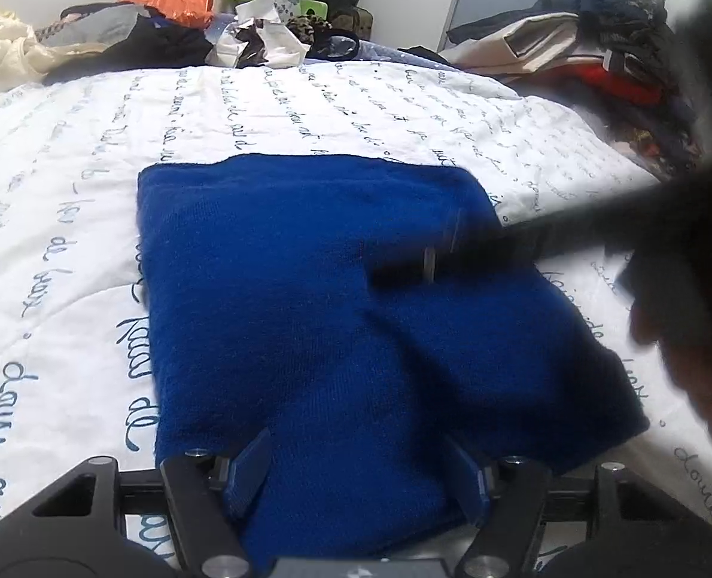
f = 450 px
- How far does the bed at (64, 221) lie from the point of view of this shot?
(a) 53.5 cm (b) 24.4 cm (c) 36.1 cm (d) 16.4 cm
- (b)
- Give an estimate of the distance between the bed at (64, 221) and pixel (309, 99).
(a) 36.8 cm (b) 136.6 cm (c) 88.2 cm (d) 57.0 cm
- (a)
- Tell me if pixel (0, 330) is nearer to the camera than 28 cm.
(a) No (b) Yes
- (b)
